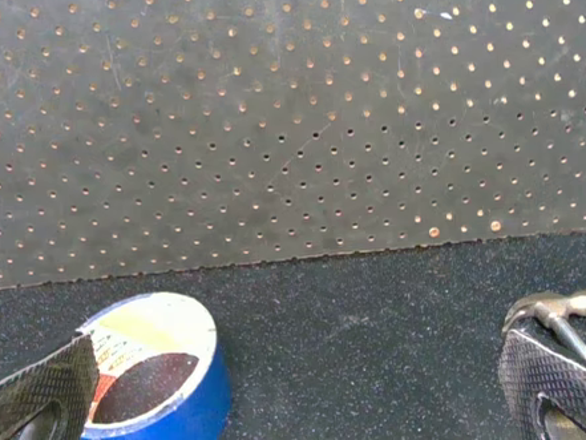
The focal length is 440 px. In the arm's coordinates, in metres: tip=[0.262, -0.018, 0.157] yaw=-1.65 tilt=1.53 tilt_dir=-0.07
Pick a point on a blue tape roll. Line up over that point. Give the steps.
Blue tape roll: at (190, 418)
Where the gripper would land: below the image
Error right in the image ≈ -0.064 m
Error up in the image ≈ 0.055 m
Image right, in the arm's axes = (cos(yaw), sin(yaw)) = (cos(-1.65), sin(-1.65)) = (-0.079, -0.997)
Image up, in the arm's axes = (-sin(yaw), cos(yaw)) = (0.997, -0.079)
Move = error right × image right + error up × image up = -0.064 × (-0.079, -0.997) + 0.055 × (0.997, -0.079) = (0.060, 0.059) m
New position = tip + move = (0.262, -0.018) + (0.060, 0.059) = (0.322, 0.041) m
Distance to move = √(0.060² + 0.059²) = 0.084 m
Lined up already (within 0.02 m)? 0.084 ≥ 0.02, so no
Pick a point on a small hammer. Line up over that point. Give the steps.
Small hammer: at (545, 306)
Where the gripper would land: below the image
Error right in the image ≈ 0.141 m
Error up in the image ≈ 0.135 m
Image right, in the arm's axes = (cos(yaw), sin(yaw)) = (cos(-1.65), sin(-1.65)) = (-0.079, -0.997)
Image up, in the arm's axes = (-sin(yaw), cos(yaw)) = (0.997, -0.079)
Move = error right × image right + error up × image up = 0.141 × (-0.079, -0.997) + 0.135 × (0.997, -0.079) = (0.123, -0.151) m
New position = tip + move = (0.262, -0.018) + (0.123, -0.151) = (0.385, -0.169) m
Distance to move = √(0.123² + (-0.151)²) = 0.195 m
Lined up already (within 0.02 m)? 0.195 ≥ 0.02, so no
